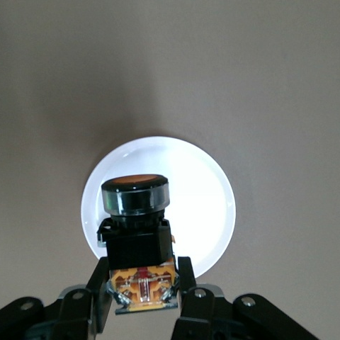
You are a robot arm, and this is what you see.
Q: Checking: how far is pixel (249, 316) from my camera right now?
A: 10.0 centimeters
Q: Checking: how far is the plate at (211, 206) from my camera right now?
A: 33.7 centimeters
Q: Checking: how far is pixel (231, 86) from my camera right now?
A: 32.9 centimeters
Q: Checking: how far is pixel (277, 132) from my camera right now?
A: 33.6 centimeters
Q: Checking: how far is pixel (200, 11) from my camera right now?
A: 31.8 centimeters
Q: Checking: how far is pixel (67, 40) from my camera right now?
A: 31.8 centimeters
